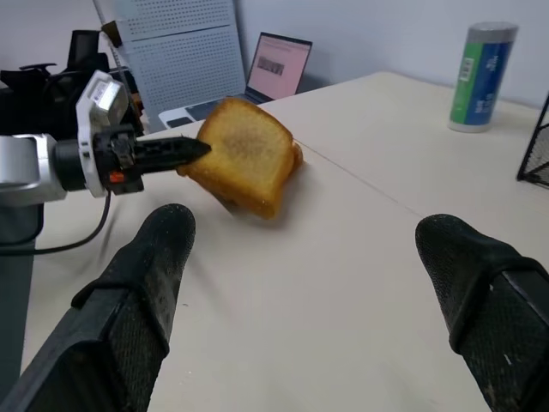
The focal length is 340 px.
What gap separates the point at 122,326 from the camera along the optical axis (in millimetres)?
61

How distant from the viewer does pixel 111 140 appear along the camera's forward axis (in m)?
0.32

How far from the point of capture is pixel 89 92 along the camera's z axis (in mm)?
339

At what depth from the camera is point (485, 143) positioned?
0.49 meters

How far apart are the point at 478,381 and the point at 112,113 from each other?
0.37 m

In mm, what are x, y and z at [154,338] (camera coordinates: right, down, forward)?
(-26, 29, 74)

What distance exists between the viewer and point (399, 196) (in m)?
0.41

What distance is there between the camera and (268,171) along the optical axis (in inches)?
15.18

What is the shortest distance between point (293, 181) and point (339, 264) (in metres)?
0.17

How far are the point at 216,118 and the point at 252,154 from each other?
6.2 centimetres

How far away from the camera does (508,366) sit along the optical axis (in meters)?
0.06

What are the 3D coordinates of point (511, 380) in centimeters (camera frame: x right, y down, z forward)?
(4.5, 3.3, 6.3)

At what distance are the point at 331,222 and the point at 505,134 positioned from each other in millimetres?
344

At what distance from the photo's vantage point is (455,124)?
20.99 inches

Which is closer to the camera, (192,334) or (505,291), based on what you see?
(505,291)

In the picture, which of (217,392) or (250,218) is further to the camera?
(250,218)

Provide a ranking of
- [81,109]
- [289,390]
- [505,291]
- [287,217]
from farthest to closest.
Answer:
[287,217] → [81,109] → [289,390] → [505,291]

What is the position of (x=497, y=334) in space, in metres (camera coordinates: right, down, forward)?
(0.045, 0.025, 0.067)

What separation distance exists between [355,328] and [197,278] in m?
0.15

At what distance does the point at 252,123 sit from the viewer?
0.41 metres

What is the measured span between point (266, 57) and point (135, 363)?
1.26 meters

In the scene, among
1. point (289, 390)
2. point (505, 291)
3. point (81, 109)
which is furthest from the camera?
point (81, 109)

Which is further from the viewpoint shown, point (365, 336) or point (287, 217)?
point (287, 217)
